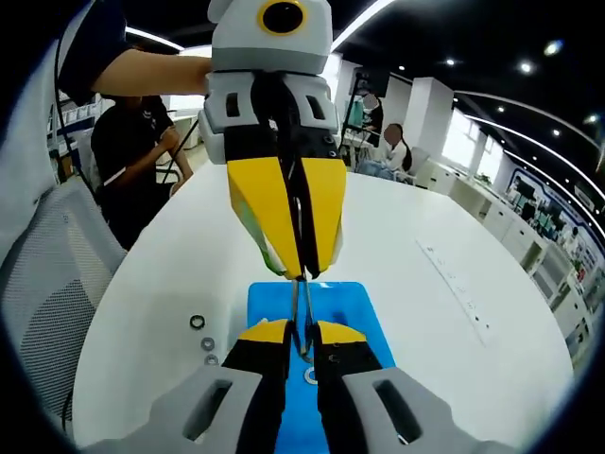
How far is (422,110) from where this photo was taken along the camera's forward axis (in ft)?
9.634

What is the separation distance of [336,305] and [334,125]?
19.0 cm

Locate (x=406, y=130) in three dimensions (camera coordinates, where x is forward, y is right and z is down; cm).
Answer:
(351.7, 219.7, -216.6)

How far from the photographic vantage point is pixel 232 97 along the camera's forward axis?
0.085 metres

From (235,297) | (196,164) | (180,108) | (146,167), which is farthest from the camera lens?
(180,108)

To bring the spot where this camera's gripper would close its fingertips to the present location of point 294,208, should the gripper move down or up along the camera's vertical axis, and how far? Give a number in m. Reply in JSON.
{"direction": "up", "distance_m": 0.071}

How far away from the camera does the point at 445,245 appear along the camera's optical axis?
1.396 ft

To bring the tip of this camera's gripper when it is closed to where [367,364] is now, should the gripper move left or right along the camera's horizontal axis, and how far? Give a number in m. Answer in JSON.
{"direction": "right", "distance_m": 0.020}

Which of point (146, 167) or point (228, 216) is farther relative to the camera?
point (146, 167)

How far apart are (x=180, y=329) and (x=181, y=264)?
4.17 inches

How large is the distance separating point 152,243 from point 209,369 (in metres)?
0.310

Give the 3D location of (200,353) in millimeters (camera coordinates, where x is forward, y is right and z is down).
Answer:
(155, -105, 124)

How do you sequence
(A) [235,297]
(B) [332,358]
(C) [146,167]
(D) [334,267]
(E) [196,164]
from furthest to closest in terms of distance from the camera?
(E) [196,164], (C) [146,167], (D) [334,267], (A) [235,297], (B) [332,358]

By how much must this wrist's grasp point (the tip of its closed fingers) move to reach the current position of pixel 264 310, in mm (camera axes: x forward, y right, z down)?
(69, -46, 21)

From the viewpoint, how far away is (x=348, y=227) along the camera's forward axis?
0.408m

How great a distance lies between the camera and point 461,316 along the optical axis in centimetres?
23.8

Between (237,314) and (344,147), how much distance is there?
2.263m

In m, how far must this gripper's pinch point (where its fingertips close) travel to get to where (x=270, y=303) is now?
0.081

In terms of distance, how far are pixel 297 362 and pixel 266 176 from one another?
18.0cm

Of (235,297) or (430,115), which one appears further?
(430,115)

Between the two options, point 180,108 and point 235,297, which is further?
point 180,108

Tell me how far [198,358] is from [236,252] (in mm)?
172

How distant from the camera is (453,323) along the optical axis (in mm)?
226

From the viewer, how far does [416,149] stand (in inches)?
80.78

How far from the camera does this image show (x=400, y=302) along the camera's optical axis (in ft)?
0.849

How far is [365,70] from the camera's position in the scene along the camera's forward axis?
1372mm

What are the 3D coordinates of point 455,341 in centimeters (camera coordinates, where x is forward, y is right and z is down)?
(19.8, 22.3, 16.4)
